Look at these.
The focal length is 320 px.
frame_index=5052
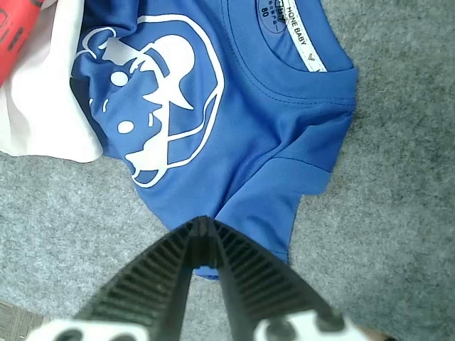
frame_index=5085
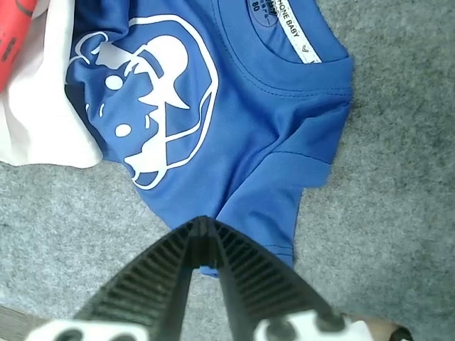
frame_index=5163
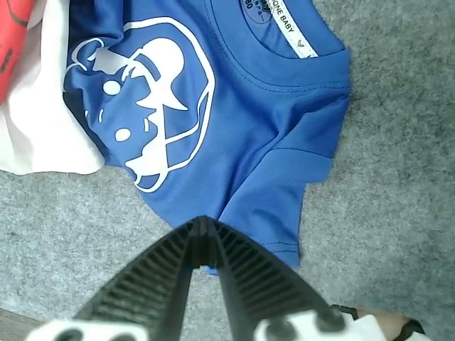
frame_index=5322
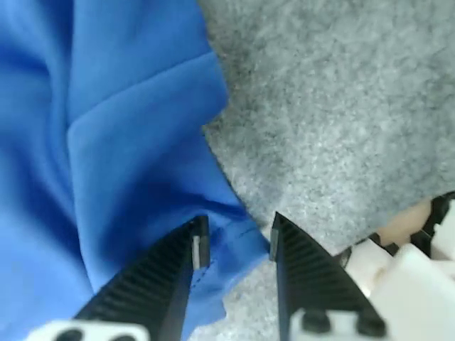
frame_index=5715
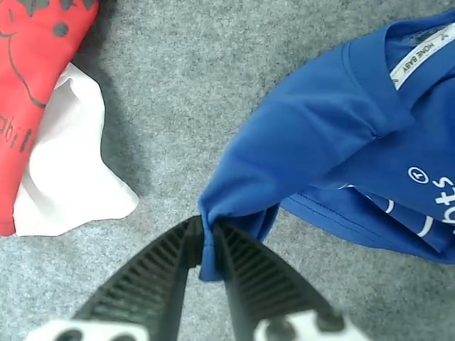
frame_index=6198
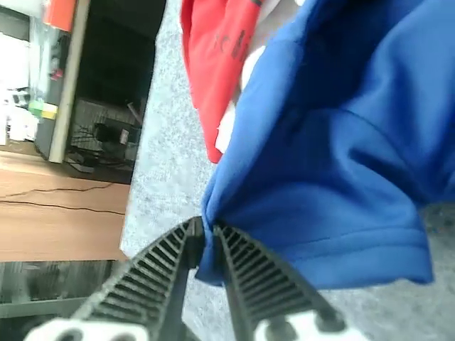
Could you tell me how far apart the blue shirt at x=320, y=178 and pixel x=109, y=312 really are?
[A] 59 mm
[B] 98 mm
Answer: B
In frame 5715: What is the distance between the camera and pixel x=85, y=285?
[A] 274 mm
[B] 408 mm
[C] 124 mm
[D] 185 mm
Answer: A
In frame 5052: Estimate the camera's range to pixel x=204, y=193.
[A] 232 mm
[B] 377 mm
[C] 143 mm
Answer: A
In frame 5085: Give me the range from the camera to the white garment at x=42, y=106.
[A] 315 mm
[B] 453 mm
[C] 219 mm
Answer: C
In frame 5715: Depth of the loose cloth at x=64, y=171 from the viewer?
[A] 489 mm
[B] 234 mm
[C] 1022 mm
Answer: B
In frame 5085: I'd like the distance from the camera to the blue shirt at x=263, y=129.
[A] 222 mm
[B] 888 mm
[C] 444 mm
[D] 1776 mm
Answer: A
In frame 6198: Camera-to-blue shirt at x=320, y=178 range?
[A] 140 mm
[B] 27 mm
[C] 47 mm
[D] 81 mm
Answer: A
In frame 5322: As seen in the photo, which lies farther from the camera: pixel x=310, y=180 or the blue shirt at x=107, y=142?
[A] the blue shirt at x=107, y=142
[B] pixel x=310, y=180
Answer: B
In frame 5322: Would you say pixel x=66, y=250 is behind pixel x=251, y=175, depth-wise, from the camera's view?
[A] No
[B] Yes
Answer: A
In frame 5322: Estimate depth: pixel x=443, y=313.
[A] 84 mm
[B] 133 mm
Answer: B
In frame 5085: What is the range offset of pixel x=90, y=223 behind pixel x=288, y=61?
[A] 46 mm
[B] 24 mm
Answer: A
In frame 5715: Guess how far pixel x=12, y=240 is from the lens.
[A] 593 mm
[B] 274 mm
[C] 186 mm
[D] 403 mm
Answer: B
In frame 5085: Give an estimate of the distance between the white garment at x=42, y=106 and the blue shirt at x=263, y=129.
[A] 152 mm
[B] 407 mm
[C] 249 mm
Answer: A
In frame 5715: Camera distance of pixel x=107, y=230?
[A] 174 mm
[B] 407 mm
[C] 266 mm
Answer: C
